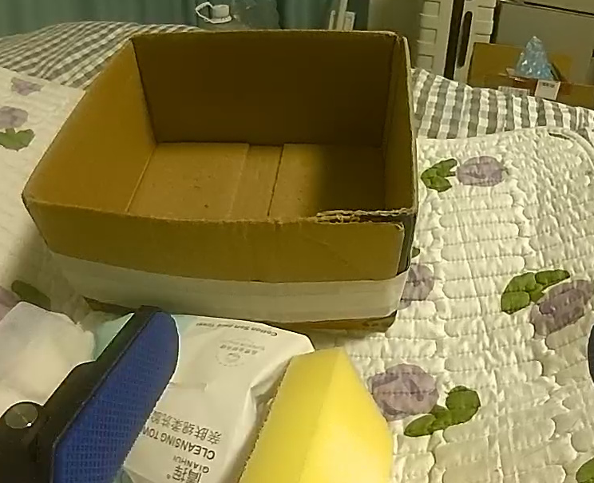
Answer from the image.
* **the empty box at (233,186) camera distance:** 39.6 cm
* **the surface at (201,305) camera distance:** 28.1 cm
* **the surface at (437,151) camera distance:** 41.8 cm
* **the surface at (401,214) camera distance:** 22.5 cm
* **the surface at (164,212) camera distance:** 37.9 cm
* **the surface at (529,257) camera distance:** 31.2 cm
